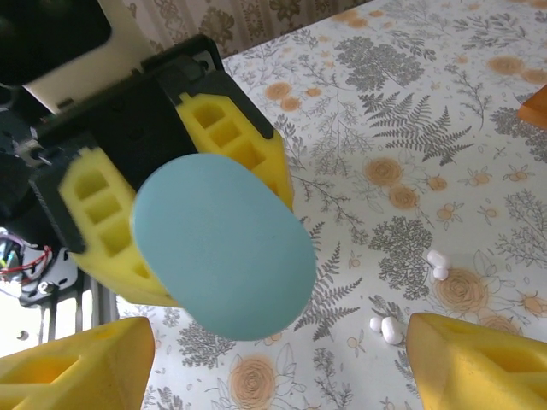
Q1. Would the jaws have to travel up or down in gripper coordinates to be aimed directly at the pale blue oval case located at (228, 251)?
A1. Up.

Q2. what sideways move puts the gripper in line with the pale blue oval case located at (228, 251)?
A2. Left 1.4 centimeters.

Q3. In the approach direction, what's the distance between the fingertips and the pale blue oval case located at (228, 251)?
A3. Roughly 0.6 centimeters.

